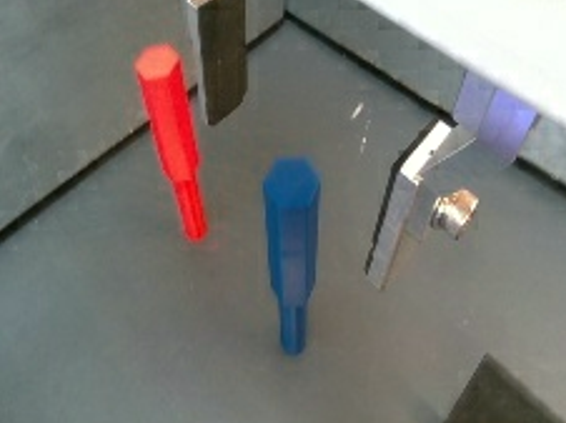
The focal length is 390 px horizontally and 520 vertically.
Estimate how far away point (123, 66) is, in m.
0.315
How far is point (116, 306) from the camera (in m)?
0.251
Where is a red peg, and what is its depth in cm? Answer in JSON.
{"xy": [159, 68], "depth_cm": 19.5}
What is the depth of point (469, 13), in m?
0.066
